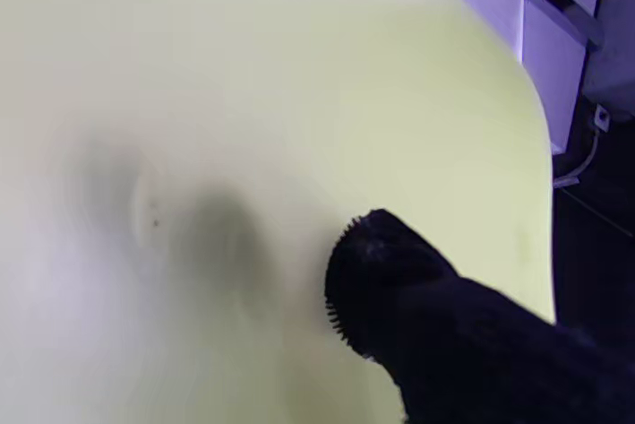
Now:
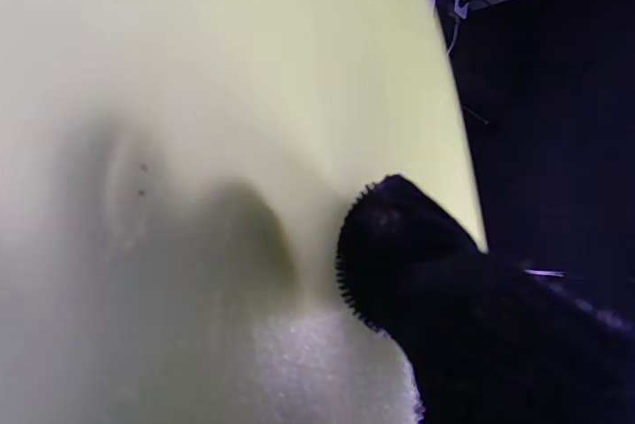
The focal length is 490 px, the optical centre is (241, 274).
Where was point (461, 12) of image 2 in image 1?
[602, 125]
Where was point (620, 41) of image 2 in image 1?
out of view
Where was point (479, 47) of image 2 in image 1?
[622, 160]
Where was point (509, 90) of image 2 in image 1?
out of view
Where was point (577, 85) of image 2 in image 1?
out of view
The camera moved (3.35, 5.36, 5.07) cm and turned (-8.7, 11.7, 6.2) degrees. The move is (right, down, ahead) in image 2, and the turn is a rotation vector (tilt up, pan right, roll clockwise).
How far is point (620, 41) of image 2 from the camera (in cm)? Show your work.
In image 1: out of view, so can't triangulate
Depth by eye ≈ 200.8 cm
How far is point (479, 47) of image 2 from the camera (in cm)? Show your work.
In image 1: (622, 160)
Lens distortion: small
Corrected for the turn = (622, 160) rotated by (8.7, -11.7, -6.2) degrees = (479, 64)
Parallax in y = 64 - 47 = 17 px
Pixels from centre = 64 - 274 = -210 px
Depth = (focal length × move down - pixels from centre × move ahead) / parallax = (490 × 5.36 - (-210) × 5.07) / 17 = (2626.4 - (-1064.7)) / 17 = 3691.1 / 17 = 217.1 cm
